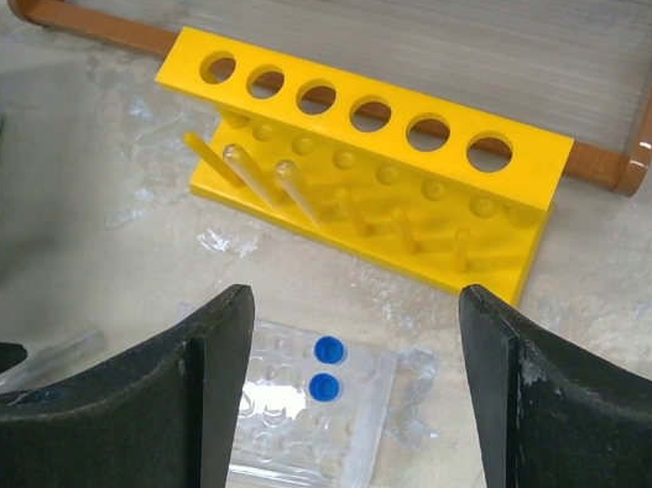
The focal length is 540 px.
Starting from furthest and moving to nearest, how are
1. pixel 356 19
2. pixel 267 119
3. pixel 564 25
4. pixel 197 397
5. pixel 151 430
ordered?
pixel 356 19, pixel 564 25, pixel 267 119, pixel 197 397, pixel 151 430

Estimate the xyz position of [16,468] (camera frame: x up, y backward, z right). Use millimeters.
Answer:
(-22, -54, -30)

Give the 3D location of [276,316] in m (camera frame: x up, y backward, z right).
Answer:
(-0.047, -0.350, -0.031)

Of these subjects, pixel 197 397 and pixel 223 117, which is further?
pixel 223 117

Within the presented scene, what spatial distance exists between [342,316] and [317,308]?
0.68 inches

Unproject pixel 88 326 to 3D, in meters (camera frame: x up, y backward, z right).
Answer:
(-0.057, -0.381, -0.164)

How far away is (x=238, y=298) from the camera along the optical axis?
0.133 meters

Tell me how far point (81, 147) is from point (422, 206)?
0.895 feet

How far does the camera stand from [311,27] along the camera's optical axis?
405mm

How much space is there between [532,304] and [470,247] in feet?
0.164

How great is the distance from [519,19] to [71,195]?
0.354 meters

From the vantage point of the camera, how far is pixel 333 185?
1.147 feet

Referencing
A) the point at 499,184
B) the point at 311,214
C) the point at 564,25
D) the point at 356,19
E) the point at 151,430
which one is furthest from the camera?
the point at 356,19

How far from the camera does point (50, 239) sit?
1.343ft

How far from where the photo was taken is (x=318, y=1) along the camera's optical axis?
1.343 feet

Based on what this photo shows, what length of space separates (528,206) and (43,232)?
349mm

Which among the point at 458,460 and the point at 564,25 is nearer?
the point at 458,460

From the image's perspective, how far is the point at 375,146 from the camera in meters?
0.266

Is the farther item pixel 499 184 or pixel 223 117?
pixel 223 117

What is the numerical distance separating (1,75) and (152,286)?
0.249 m

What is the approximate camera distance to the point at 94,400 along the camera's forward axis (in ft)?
0.239

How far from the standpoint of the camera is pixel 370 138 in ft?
0.878

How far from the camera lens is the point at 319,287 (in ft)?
1.141
